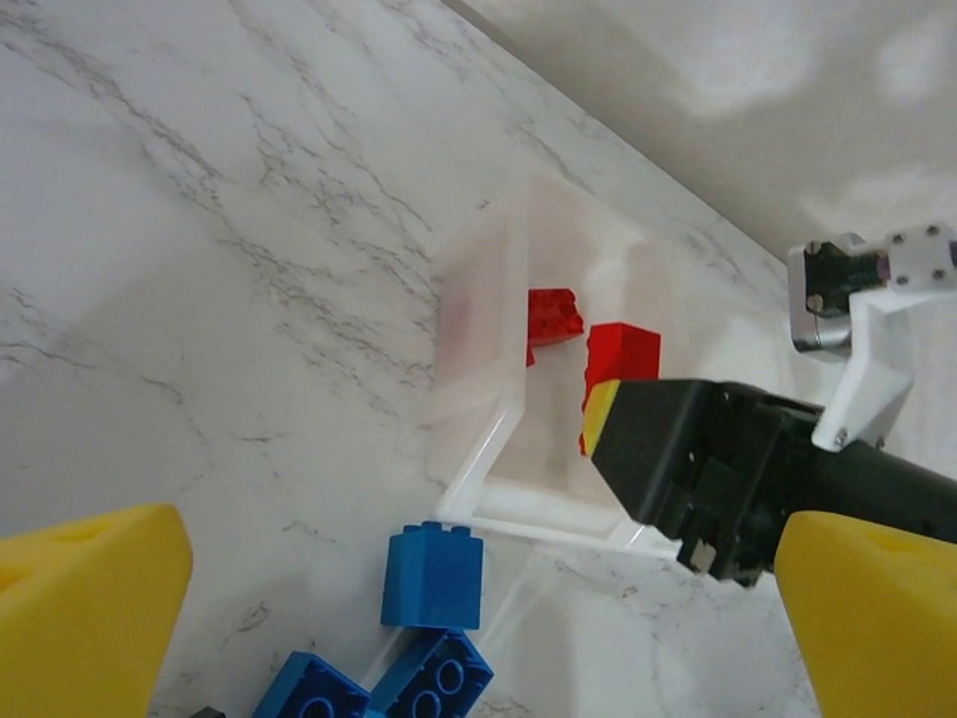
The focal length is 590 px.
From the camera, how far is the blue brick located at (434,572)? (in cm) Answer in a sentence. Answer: The camera is separated from the blue brick located at (434,572) by 24.6 cm.
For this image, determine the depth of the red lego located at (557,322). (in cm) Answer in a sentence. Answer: The range from the camera to the red lego located at (557,322) is 36.0 cm.
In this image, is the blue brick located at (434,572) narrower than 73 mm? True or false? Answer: True.
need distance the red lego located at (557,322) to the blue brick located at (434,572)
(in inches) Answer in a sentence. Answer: The red lego located at (557,322) and the blue brick located at (434,572) sit about 6.8 in from each other.
